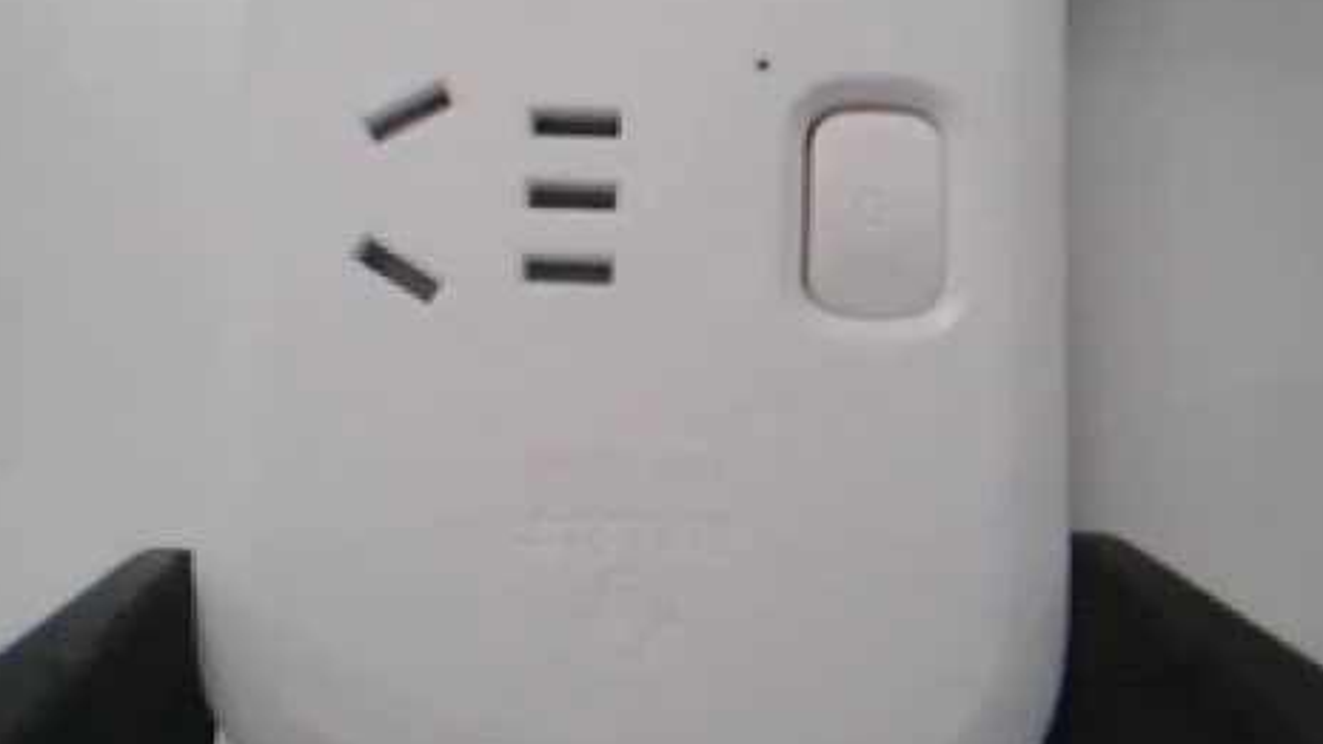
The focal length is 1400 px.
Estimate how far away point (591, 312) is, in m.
0.112
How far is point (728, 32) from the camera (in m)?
0.116
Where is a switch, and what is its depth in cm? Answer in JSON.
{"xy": [873, 161], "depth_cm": 11.4}
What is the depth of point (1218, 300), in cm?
14.0
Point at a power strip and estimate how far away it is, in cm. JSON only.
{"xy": [637, 503], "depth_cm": 10.9}
